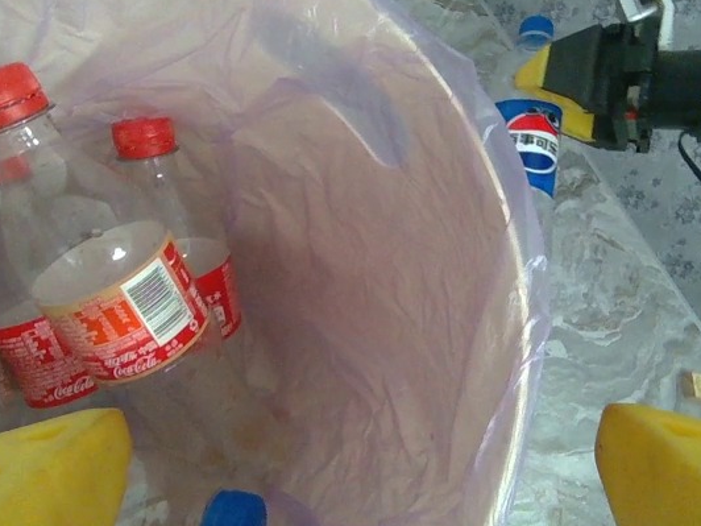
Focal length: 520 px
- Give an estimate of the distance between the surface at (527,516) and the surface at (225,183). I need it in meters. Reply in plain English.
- As the crow flies, the surface at (527,516) to the surface at (225,183) is 0.392 m.
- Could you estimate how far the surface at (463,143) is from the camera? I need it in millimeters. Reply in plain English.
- The surface at (463,143) lies at roughly 189 mm from the camera.
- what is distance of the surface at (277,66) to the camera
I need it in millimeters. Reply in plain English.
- The distance from the camera to the surface at (277,66) is 218 mm.
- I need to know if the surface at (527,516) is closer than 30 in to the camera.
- yes
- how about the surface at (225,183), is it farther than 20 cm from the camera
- yes
